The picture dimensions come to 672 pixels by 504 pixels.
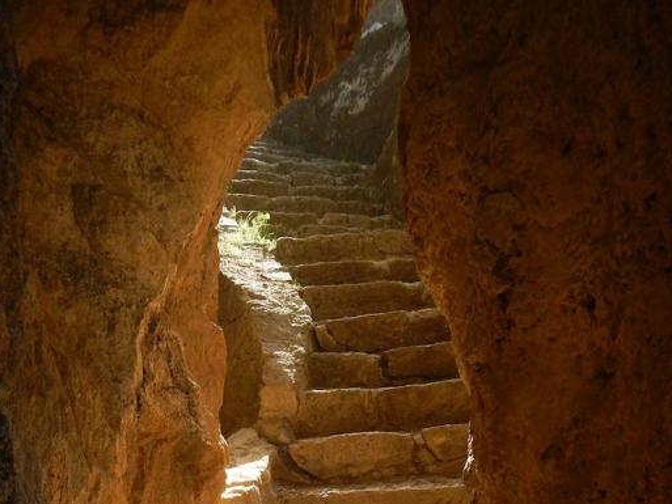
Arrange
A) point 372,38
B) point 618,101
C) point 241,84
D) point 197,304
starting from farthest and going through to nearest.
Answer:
point 372,38 → point 197,304 → point 241,84 → point 618,101

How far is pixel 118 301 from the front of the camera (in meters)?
2.09

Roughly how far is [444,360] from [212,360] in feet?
6.55

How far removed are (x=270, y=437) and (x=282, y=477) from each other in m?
0.27

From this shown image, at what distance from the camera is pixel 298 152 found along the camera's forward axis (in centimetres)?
1045

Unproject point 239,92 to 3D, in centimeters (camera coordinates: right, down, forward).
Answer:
(-37, -62, 270)

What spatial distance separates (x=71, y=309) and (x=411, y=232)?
41.0 inches

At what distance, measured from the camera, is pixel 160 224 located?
7.66 feet

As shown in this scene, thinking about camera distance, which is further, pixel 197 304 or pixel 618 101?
pixel 197 304

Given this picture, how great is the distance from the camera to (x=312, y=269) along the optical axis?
232 inches

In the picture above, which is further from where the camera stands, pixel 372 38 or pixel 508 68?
pixel 372 38

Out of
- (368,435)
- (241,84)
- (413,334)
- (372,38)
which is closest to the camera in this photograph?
(241,84)

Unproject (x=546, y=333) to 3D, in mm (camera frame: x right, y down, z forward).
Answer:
(504, 194, 1698)

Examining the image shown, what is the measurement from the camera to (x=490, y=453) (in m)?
1.88

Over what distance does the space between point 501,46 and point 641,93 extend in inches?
18.6

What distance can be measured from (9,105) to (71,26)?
49 centimetres

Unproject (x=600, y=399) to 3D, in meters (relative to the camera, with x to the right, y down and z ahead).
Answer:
(0.57, 0.32, 1.53)

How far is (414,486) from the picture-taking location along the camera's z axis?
4.02 meters

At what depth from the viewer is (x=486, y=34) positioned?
1.86 m

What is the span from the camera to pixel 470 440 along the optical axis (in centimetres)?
217

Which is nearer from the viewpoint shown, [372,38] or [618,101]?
[618,101]

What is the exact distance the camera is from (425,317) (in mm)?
5202

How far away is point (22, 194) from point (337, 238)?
4515mm
